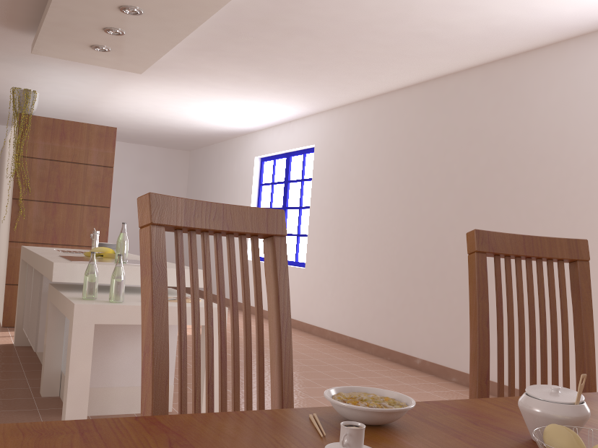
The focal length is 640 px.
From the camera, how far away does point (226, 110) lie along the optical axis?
7584mm

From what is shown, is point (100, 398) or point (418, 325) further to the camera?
point (418, 325)

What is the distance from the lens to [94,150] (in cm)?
626

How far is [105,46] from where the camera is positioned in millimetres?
4826

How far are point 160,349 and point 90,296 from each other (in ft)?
7.01

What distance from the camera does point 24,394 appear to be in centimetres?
364

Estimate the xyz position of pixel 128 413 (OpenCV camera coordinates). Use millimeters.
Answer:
(-923, 1023, 3428)

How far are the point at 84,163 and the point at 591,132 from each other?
4.46 meters

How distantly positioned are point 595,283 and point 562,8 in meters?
1.67

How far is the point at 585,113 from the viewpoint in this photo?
418cm

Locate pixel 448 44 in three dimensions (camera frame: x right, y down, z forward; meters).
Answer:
(1.07, -1.29, 4.63)

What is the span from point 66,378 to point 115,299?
0.41 metres

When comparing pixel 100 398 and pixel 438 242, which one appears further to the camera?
pixel 438 242

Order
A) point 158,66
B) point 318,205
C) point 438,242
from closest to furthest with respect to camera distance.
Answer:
point 438,242
point 158,66
point 318,205

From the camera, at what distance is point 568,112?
4304mm

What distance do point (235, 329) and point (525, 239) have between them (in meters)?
0.80

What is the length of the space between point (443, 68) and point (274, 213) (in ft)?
14.2

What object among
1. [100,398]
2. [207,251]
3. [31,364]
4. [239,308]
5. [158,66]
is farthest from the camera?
[239,308]

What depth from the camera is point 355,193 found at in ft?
21.4

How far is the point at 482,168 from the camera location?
496 centimetres

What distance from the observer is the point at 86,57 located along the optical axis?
5171 millimetres

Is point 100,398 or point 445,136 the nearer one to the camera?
point 100,398

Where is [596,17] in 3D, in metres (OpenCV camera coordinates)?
(1.80, -1.25, 3.93)
